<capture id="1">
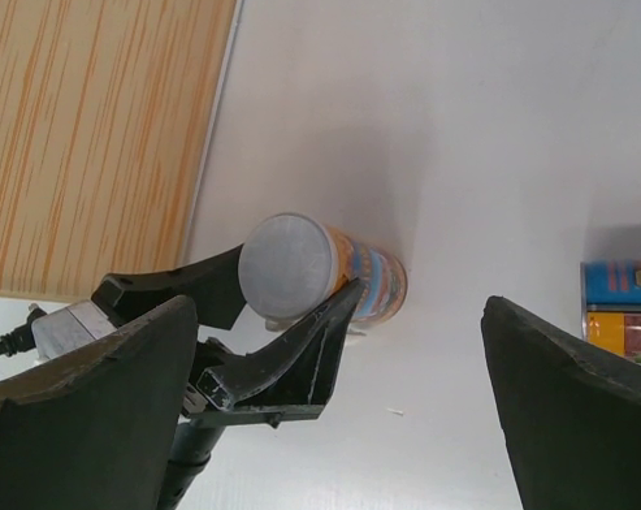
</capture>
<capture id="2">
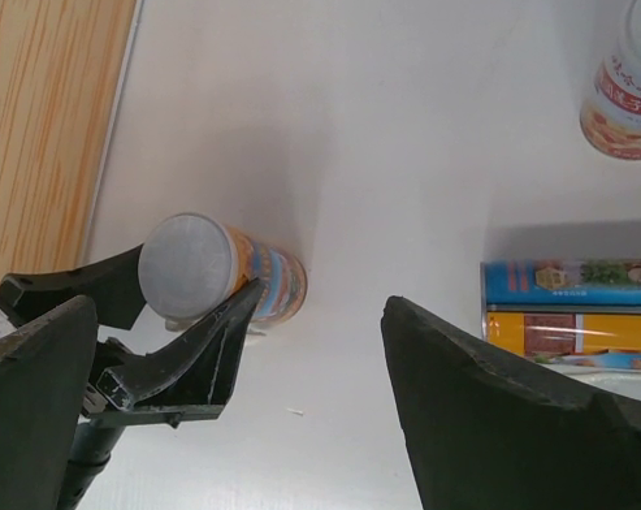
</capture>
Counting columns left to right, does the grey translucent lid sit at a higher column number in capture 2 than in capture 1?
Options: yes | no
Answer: no
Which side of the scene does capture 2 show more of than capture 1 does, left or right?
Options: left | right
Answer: right
